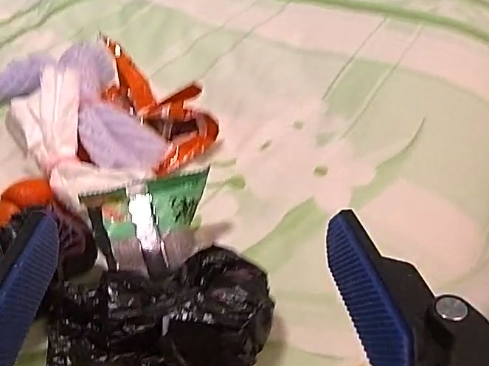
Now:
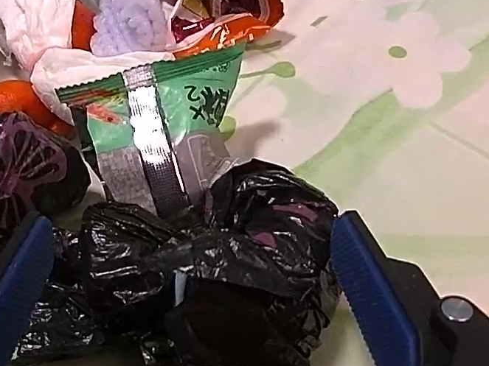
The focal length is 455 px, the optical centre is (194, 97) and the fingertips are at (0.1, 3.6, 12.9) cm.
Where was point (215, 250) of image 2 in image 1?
[189, 302]
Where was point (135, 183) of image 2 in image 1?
[136, 262]
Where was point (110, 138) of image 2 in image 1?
[119, 231]
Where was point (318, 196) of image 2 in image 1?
[254, 265]
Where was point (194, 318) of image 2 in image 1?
[176, 340]
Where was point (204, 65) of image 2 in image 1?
[181, 182]
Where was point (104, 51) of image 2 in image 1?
[103, 161]
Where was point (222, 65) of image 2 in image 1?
[194, 182]
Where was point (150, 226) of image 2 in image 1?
[146, 285]
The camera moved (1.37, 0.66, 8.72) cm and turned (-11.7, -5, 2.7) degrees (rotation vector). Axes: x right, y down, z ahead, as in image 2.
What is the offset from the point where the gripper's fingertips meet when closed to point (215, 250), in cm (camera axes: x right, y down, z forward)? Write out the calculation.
Same point in image 1: (189, 302)
Lens distortion: too large to triangulate
Depth by eye ≈ 11.8 cm
Right of the camera = (x - centre x) · depth / focal length = (215 - 194) · 11.8 / 455 = 0.5 cm
Down from the camera = (y - centre y) · depth / focal length = (250 - 97) · 11.8 / 455 = 4.0 cm
From the fingertips = (right, down, depth) - fingertips = (0.5, 4.0, 11.8) - (0.1, 3.6, 12.9) = (0.4, 0.4, -1.1) cm
Would closing now pinch that exact spot? yes
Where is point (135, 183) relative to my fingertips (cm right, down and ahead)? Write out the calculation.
Same point in image 1: (136, 262)
Lens distortion: small
With the camera's turn undone = (136, 262) rotated by (11.7, 5, -2.7) degrees = (183, 164)
Disparity in x = 183 - 135 = 48 px
Pixels from centre = 183 - 194 = -11 px
Depth = (focal length · move right - pixels from centre · move ahead) / disparity = (455 · 1.37 - (-11) · 8.72) / 48 = (623.35 - (-95.92)) / 48 = 719.27 / 48 = 15.0 cm
Right of the camera = (x - centre x) · depth / focal length = (135 - 194) · 15.0 / 455 = -1.9 cm
Down from the camera = (y - centre y) · depth / focal length = (183 - 97) · 15.0 / 455 = 2.8 cm
From the fingertips = (right, down, depth) - fingertips = (-1.9, 2.8, 15.0) - (0.1, 3.6, 12.9) = (-2.0, -0.8, 2.1) cm
Would closing now pinch that exact spot? no
